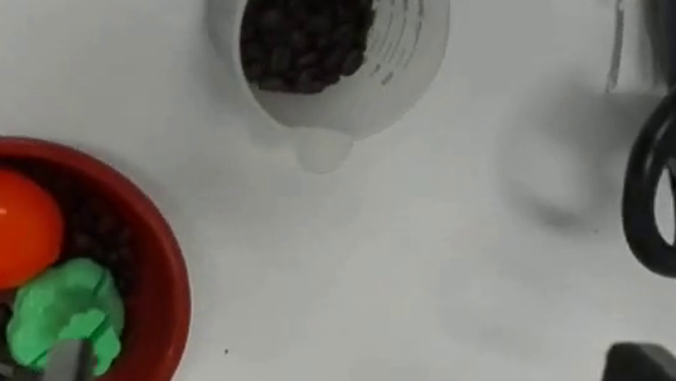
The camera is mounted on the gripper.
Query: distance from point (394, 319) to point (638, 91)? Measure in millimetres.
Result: 167 mm
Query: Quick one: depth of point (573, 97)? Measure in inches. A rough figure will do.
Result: 19 in
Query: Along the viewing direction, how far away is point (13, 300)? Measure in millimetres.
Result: 423 mm
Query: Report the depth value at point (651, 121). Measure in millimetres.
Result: 394 mm
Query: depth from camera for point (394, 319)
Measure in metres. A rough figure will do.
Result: 0.51 m
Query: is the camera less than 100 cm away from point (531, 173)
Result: Yes
